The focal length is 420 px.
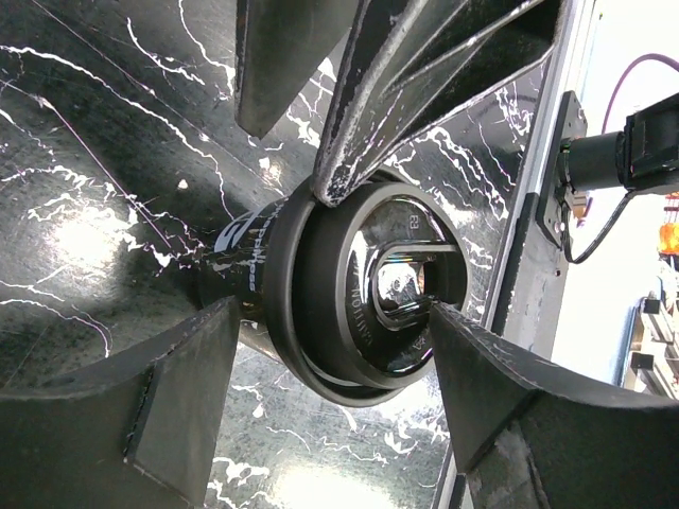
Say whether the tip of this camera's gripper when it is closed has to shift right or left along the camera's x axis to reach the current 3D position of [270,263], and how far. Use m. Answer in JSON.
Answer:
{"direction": "left", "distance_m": 0.020}

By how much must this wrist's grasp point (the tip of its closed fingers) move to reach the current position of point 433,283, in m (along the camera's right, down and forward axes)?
(0.038, -0.009, 0.014)

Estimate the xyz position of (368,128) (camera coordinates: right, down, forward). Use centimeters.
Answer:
(0.7, -3.5, 11.0)

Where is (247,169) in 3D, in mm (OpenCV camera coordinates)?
(-50, -48, 222)

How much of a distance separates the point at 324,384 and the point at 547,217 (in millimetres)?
412

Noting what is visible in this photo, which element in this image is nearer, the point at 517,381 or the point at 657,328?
the point at 517,381

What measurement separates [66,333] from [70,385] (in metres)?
0.117

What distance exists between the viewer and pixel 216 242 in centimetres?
18.9

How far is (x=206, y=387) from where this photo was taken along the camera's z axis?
11.1 centimetres

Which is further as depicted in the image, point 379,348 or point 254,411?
point 254,411

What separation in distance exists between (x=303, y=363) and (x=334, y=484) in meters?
0.175

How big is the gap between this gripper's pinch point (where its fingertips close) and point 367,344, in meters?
0.021

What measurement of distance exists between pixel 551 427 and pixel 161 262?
174 millimetres

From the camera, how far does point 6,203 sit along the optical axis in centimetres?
15.4

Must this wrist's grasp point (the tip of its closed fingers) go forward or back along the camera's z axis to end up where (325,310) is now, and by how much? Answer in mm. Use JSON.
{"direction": "back", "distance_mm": 27}

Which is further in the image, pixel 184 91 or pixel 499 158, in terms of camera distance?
pixel 499 158

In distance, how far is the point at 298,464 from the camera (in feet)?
0.798

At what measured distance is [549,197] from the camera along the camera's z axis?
0.459 meters

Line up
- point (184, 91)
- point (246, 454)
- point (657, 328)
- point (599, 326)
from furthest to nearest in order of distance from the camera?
point (657, 328)
point (599, 326)
point (246, 454)
point (184, 91)

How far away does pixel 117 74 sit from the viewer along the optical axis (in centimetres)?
17.9

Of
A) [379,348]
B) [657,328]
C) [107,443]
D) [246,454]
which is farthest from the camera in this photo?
[657,328]

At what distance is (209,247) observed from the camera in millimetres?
204

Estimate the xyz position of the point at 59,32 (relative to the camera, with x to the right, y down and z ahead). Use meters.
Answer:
(-0.113, -0.091, 0.165)

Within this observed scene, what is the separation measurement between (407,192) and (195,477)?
0.348 feet

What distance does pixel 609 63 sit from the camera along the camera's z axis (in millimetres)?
651

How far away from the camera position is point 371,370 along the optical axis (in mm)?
132

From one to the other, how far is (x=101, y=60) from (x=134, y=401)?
0.539ft
